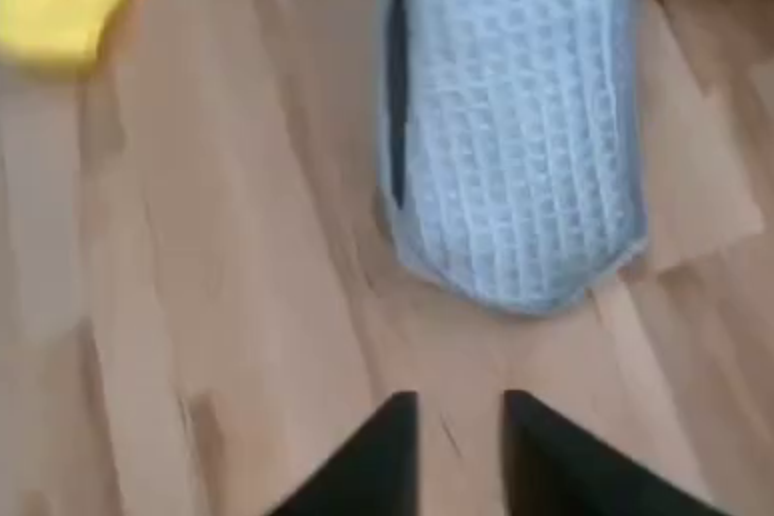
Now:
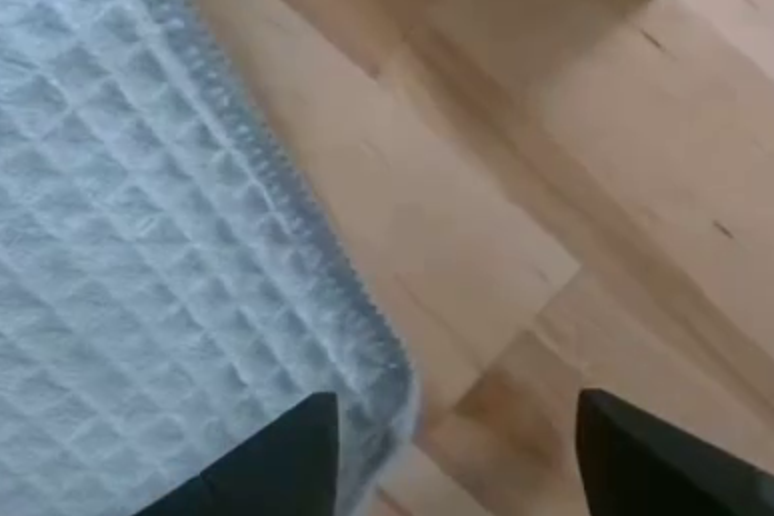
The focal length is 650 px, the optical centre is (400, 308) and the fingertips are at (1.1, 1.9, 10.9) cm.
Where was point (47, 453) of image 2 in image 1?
[454, 195]
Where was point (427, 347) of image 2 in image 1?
[659, 236]
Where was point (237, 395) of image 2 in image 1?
[547, 214]
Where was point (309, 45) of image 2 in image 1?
[674, 59]
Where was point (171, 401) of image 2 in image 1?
[516, 199]
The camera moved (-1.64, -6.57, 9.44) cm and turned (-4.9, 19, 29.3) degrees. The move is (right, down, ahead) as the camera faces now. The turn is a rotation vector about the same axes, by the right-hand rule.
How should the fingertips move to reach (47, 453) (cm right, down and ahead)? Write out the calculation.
In image 1: (454, 195)
Lens distortion: small
With the camera's turn undone = (454, 195) rotated by (4.9, -19, -29.3) degrees = (161, 176)
Parallax in y = 176 - 453 = -277 px
Pixels from centre = 176 - 308 = -132 px
Depth = (focal length * move down - pixels from centre * move ahead) / parallax = (650 * (-6.57) - (-132) * 9.44) / (-277) = (-4270.5 - (-1246.08)) / (-277) = -3024.42 / (-277) = 10.9 cm
Right of the camera = (x - centre x) * depth / focal length = (47 - 400) * 10.9 / 650 = -5.9 cm
Down from the camera = (y - centre y) * depth / focal length = (453 - 308) * 10.9 / 650 = 2.4 cm
From the fingertips = (right, down, depth) - fingertips = (-5.9, 2.4, 10.9) - (1.1, 1.9, 10.9) = (-7.0, 0.5, 0.0) cm
Between the fingers? no
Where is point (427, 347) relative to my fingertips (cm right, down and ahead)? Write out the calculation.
In image 1: (659, 236)
Lens distortion: small
With the camera's turn undone = (659, 236) rotated by (4.9, -19, -29.3) degrees = (364, 126)
Parallax in y = 126 - 347 = -221 px
Pixels from centre = 126 - 308 = -182 px
Depth = (focal length * move down - pixels from centre * move ahead) / parallax = (650 * (-6.57) - (-182) * 9.44) / (-221) = (-4270.5 - (-1718.08)) / (-221) = -2552.42 / (-221) = 11.5 cm
Right of the camera = (x - centre x) * depth / focal length = (427 - 400) * 11.5 / 650 = 0.5 cm
Down from the camera = (y - centre y) * depth / focal length = (347 - 308) * 11.5 / 650 = 0.7 cm
From the fingertips = (right, down, depth) - fingertips = (0.5, 0.7, 11.5) - (1.1, 1.9, 10.9) = (-0.6, -1.2, 0.6) cm
Between the fingers? maybe
